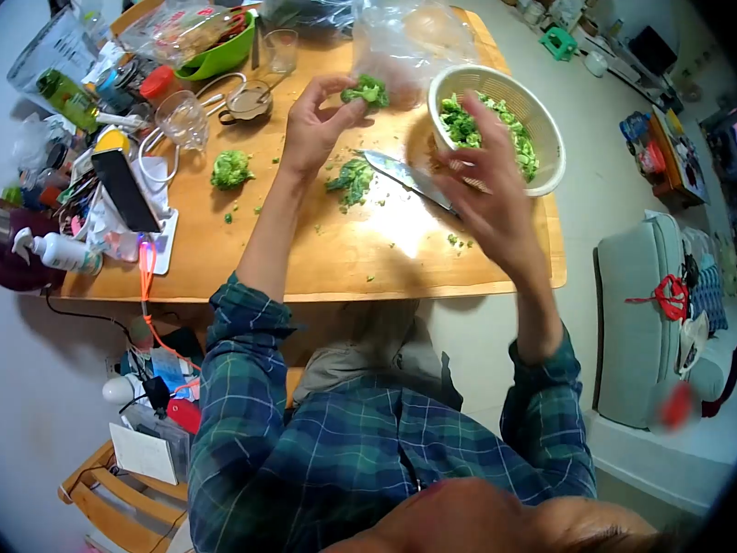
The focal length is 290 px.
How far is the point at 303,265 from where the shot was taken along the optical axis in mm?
390

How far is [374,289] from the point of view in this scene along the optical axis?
1.301 feet

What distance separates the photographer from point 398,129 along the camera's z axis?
425mm

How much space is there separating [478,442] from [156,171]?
625 mm

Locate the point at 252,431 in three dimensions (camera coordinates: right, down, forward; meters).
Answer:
(-0.109, 0.152, 0.229)

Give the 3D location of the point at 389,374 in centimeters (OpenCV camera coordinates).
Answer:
(4.3, 19.0, 53.0)

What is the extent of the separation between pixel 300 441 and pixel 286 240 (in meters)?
0.23

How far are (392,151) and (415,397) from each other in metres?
0.39

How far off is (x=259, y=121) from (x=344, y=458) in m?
0.50

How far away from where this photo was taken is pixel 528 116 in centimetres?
39.7

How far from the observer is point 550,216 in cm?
43.5

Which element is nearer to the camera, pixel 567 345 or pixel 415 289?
pixel 567 345

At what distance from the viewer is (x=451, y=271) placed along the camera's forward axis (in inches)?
16.15

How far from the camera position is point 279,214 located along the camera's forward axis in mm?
300

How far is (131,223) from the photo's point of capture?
0.32m

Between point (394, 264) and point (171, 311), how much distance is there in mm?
975

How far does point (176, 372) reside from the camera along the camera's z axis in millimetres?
592

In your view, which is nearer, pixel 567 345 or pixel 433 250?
pixel 567 345

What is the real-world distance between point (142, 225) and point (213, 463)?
351 millimetres

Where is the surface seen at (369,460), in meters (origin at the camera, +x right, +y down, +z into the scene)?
(0.005, 0.199, 0.262)
